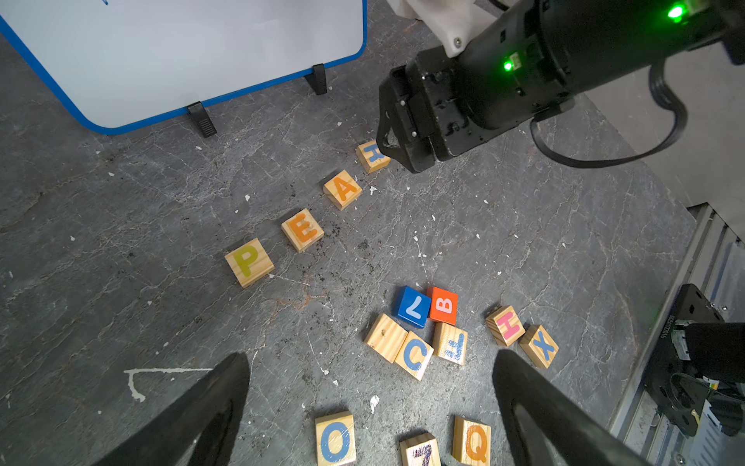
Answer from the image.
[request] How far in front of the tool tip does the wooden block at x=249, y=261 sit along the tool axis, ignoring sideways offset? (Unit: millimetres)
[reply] 127 mm
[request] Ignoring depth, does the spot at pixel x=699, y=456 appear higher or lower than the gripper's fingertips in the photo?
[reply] Lower
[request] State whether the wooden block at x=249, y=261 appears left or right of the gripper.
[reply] Left
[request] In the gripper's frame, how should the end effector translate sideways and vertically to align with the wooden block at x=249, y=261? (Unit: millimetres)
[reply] Left by 107 mm, then down by 43 mm
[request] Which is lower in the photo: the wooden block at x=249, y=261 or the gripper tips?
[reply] The gripper tips
